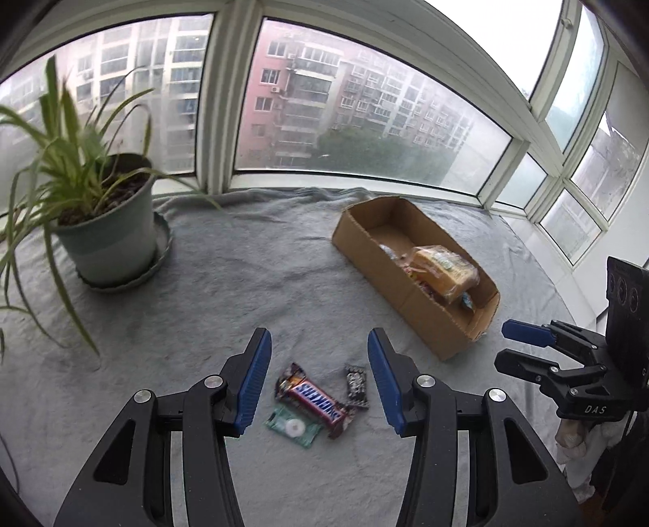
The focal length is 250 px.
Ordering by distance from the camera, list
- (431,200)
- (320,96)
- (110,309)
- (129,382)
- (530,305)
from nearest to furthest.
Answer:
1. (129,382)
2. (110,309)
3. (320,96)
4. (530,305)
5. (431,200)

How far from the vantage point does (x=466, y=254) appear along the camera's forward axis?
0.378m

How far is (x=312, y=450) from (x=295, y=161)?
454 millimetres

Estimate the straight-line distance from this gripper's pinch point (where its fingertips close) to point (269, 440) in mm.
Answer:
138

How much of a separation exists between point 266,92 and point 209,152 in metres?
0.133

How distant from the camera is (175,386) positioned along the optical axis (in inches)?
7.41

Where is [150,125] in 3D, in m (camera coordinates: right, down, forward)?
(-0.154, -0.131, 0.160)

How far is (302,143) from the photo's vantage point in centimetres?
41.9

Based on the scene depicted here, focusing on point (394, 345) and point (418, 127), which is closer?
point (394, 345)

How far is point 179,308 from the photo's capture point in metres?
0.243

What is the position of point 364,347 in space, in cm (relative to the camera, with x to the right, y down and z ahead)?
(5.1, 9.1, 27.7)

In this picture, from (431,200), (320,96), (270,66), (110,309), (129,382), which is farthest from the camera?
(431,200)

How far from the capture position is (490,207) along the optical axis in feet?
2.463

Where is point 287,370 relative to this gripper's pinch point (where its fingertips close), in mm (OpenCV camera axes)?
(-31, 65, 101)

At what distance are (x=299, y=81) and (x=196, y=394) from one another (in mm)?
427

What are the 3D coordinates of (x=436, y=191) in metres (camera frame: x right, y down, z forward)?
(0.338, -0.227, 0.645)

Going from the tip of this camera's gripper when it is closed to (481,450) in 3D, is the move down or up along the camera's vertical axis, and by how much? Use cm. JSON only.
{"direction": "down", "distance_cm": 1.9}

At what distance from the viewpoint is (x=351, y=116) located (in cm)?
40.5

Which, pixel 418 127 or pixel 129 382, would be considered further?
pixel 418 127

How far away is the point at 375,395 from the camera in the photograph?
0.241m

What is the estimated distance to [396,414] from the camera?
0.066 m

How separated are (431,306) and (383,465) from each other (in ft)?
0.617

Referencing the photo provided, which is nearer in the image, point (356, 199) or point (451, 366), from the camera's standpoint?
point (451, 366)

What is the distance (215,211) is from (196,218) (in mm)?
33

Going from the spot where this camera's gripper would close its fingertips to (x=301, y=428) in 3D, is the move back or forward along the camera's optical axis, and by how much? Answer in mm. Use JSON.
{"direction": "forward", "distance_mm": 67}

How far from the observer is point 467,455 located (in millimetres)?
202

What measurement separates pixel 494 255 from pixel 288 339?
1.937ft
